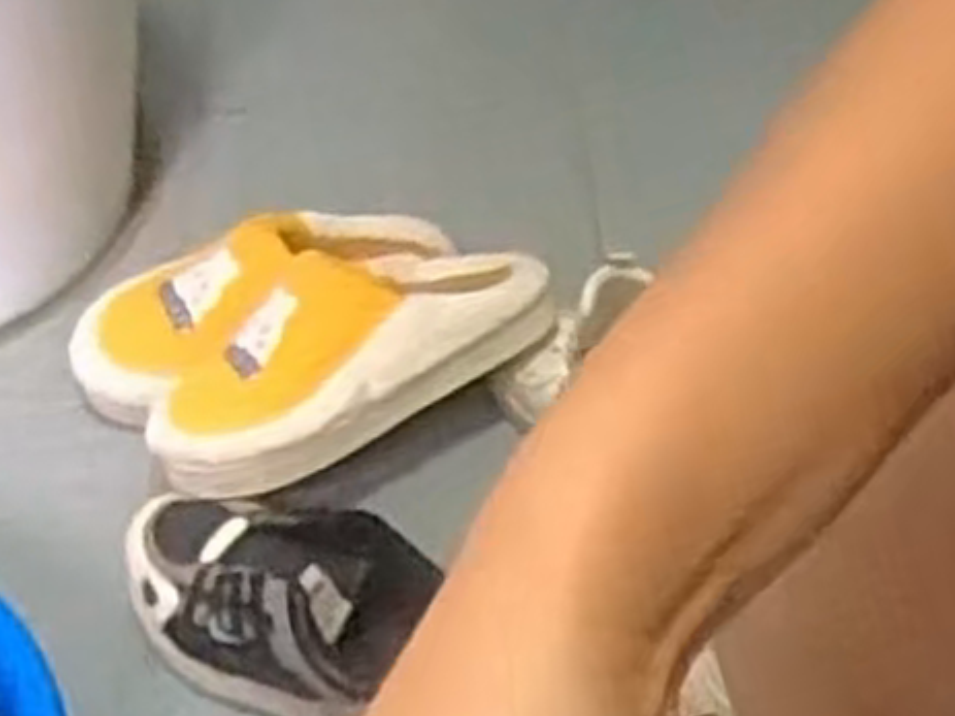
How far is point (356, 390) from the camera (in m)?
0.921
